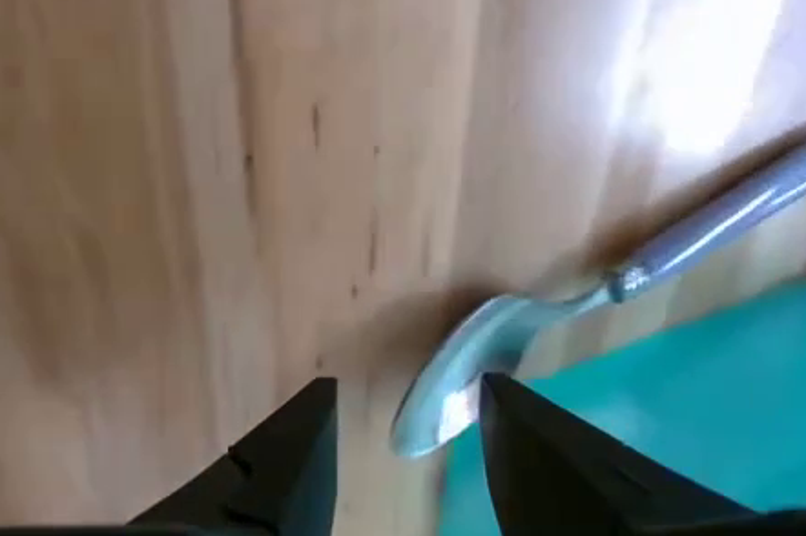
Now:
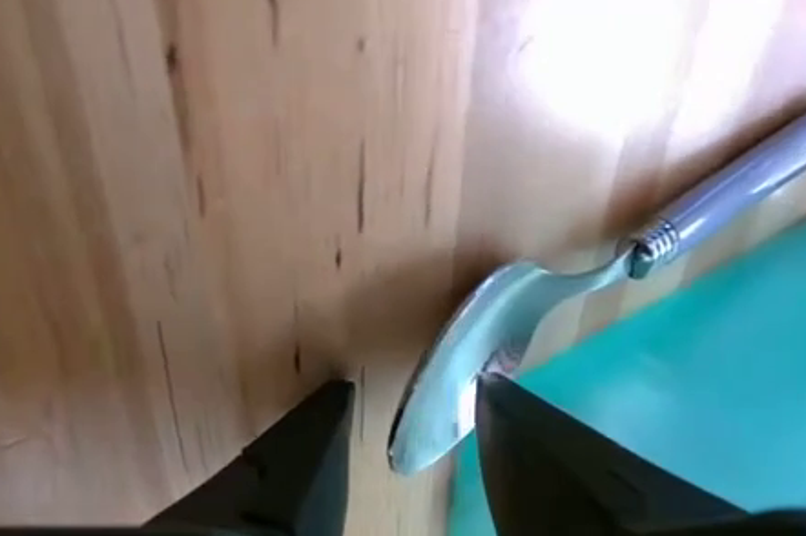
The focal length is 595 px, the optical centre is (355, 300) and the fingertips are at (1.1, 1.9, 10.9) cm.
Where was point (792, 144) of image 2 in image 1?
[787, 174]
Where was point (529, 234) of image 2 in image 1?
[516, 271]
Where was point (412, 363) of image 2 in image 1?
[413, 371]
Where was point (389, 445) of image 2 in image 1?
[391, 434]
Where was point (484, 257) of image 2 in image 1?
[475, 290]
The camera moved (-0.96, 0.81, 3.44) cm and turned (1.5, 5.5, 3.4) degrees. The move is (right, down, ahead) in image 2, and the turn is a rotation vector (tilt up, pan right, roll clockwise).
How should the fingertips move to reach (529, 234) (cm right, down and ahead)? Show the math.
Match in image 1: (516, 271)
Lens distortion: small
Corrected for the turn = (516, 271) rotated by (-1.5, -5.5, -3.4) degrees = (454, 279)
Shift in x = 454 - 529 = -75 px
Pixels from centre = 454 - 355 = 99 px
Depth = (focal length * move right - pixels from centre * move ahead) / shift = (595 * (-0.96) - 99 * 3.44) / (-75) = (-571.2 - 340.56) / (-75) = -911.76 / (-75) = 12.2 cm
Right of the camera = (x - centre x) * depth / focal length = (529 - 355) * 12.2 / 595 = 3.6 cm
Down from the camera = (y - centre y) * depth / focal length = (234 - 300) * 12.2 / 595 = -1.4 cm
From the fingertips = (right, down, depth) - fingertips = (3.6, -1.4, 12.2) - (1.1, 1.9, 10.9) = (2.5, -3.3, 1.3) cm
Between the fingers? no
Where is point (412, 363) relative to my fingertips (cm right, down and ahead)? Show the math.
Match in image 1: (413, 371)
Lens distortion: small
Corrected for the turn = (413, 371) rotated by (-1.5, -5.5, -3.4) degrees = (360, 385)
Shift in x = 360 - 412 = -52 px
Pixels from centre = 360 - 355 = 5 px
Depth = (focal length * move right - pixels from centre * move ahead) / shift = (595 * (-0.96) - 5 * 3.44) / (-52) = (-571.2 - 17.2) / (-52) = -588.4 / (-52) = 11.3 cm
Right of the camera = (x - centre x) * depth / focal length = (412 - 355) * 11.3 / 595 = 1.1 cm
Down from the camera = (y - centre y) * depth / focal length = (363 - 300) * 11.3 / 595 = 1.2 cm
From the fingertips = (right, down, depth) - fingertips = (1.1, 1.2, 11.3) - (1.1, 1.9, 10.9) = (0.0, -0.7, 0.4) cm
Between the fingers? maybe
